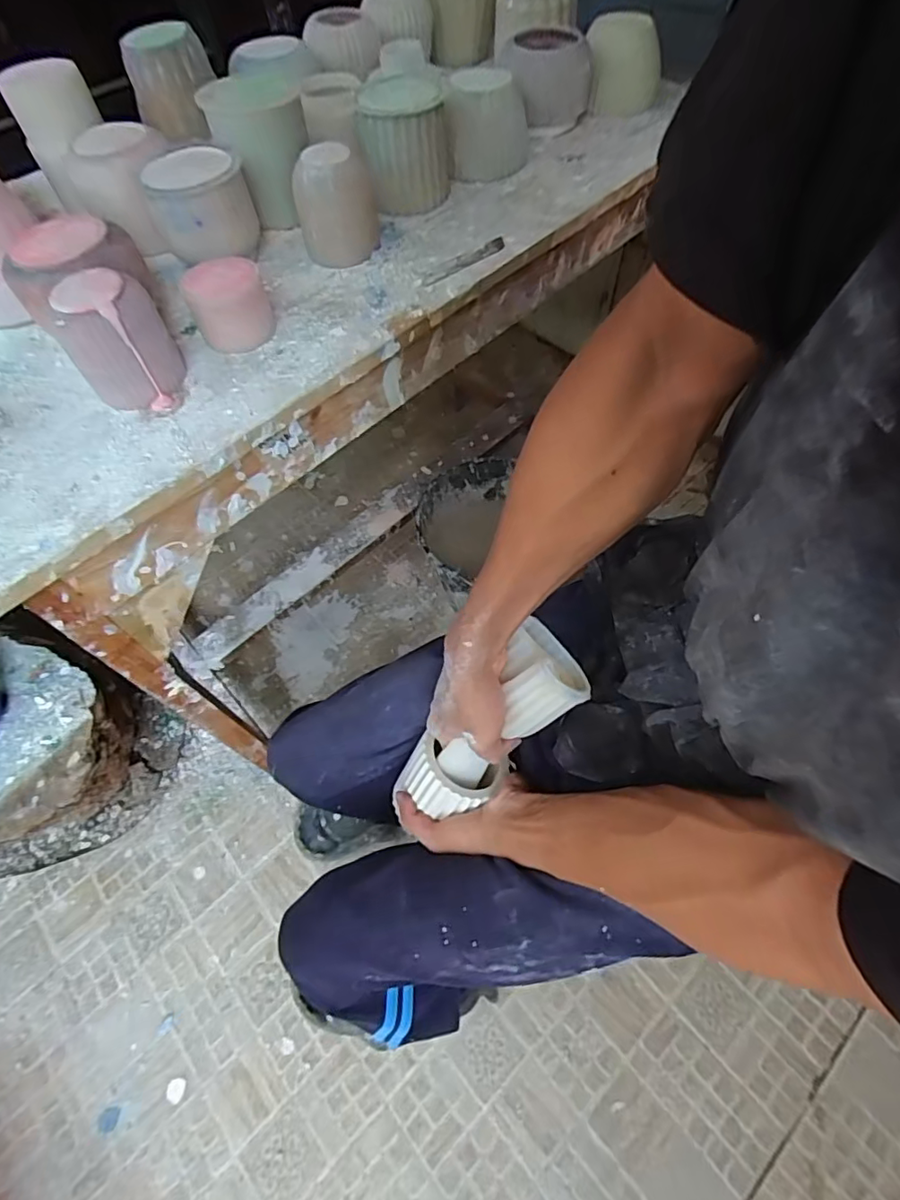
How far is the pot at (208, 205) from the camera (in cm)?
51.9
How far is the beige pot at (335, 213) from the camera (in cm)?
51.7
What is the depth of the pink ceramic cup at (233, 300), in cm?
47.2
